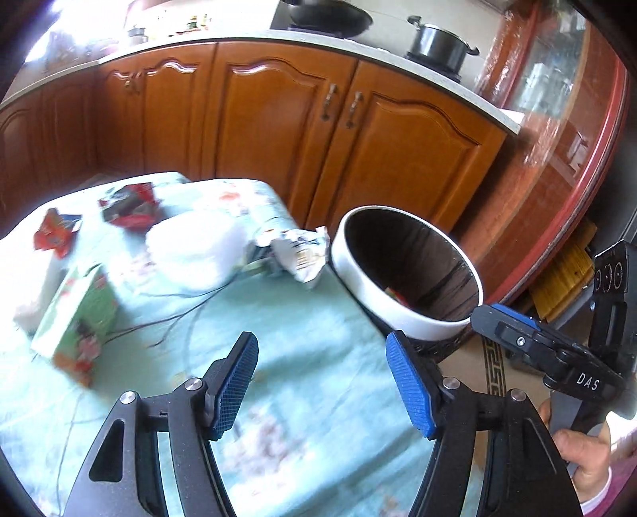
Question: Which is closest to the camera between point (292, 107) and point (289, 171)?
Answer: Closer: point (292, 107)

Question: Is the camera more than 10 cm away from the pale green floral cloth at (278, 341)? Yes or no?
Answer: Yes

